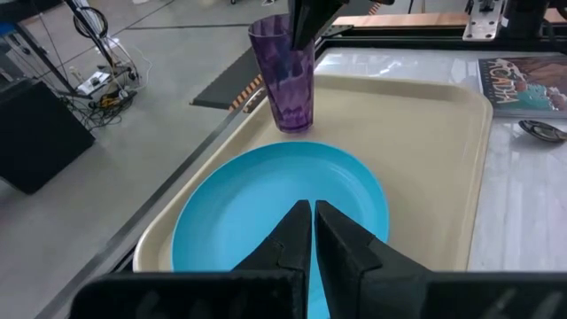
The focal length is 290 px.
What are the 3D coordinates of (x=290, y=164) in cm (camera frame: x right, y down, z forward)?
(0.6, 0.3, 42.9)

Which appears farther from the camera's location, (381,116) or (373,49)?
(373,49)

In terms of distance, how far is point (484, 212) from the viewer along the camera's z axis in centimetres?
31.3

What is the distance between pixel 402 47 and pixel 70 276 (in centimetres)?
188.2

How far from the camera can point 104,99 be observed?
265.6 centimetres

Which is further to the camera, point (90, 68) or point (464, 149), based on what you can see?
point (90, 68)

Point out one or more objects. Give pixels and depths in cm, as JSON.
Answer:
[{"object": "cup", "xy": [285, 73], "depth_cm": 39.2}, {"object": "plate", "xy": [266, 208], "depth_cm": 38.7}]

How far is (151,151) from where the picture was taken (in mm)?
2130

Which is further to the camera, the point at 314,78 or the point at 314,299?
the point at 314,78

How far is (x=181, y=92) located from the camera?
104.67 inches

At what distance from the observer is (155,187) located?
1850 millimetres

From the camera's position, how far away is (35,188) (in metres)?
2.10

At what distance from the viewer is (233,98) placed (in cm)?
231.3

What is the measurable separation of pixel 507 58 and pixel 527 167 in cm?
24.6

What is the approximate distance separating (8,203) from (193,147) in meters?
1.45

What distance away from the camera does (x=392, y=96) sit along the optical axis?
49.3 centimetres

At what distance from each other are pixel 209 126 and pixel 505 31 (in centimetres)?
192.9

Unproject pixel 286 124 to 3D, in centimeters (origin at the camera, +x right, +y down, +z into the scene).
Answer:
(0.1, -6.1, 46.4)
